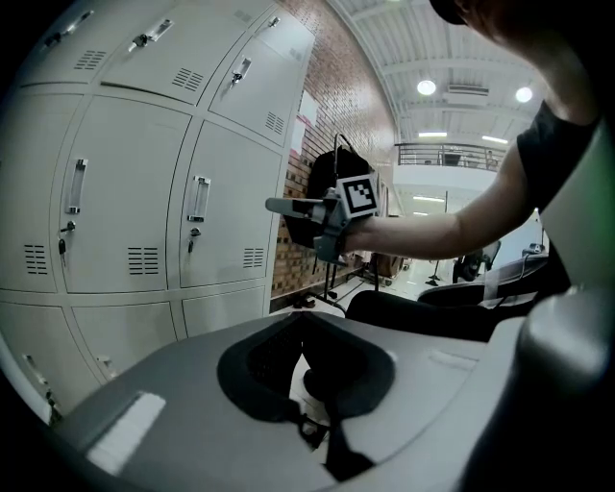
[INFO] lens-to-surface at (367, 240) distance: 10 inches.
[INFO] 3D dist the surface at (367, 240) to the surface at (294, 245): 45 inches.
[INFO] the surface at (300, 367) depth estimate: 29 inches.
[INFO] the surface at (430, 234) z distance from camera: 8 inches.
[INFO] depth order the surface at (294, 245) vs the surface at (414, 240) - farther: The surface at (294, 245).
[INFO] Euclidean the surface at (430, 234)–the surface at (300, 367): 39 inches.
